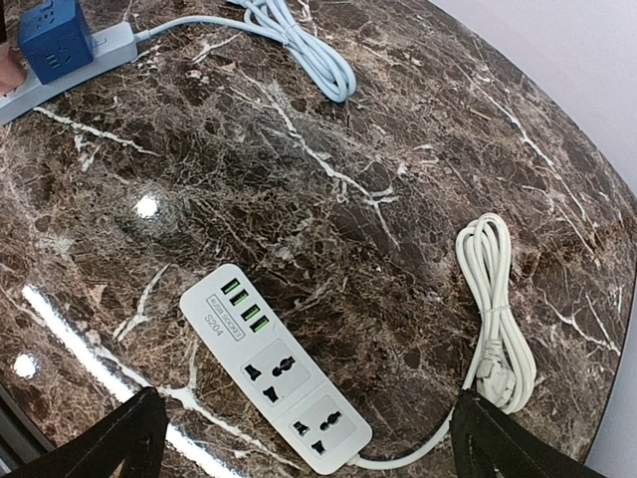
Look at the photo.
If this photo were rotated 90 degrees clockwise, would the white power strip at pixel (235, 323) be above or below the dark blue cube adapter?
below
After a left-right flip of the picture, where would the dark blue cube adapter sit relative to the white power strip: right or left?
right
